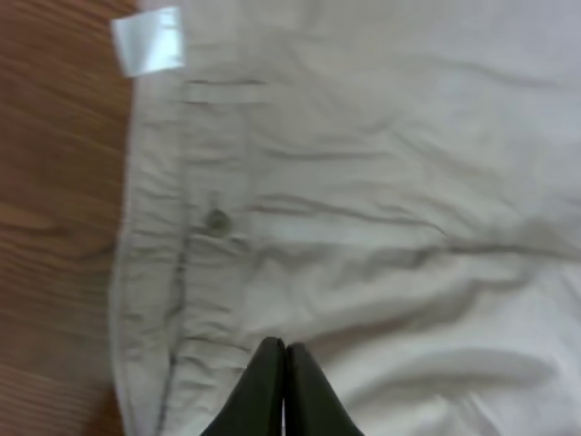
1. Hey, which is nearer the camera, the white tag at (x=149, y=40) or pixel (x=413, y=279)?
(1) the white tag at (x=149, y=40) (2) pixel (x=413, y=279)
(1) the white tag at (x=149, y=40)
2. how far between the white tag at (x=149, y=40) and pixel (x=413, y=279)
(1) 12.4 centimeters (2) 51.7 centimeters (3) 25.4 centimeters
(3) 25.4 centimeters
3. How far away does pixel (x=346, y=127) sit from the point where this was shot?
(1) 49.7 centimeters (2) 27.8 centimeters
(2) 27.8 centimeters
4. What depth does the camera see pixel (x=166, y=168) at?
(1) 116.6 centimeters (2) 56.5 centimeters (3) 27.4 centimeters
(3) 27.4 centimeters
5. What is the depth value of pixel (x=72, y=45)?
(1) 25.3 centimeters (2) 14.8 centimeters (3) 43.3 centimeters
(1) 25.3 centimeters
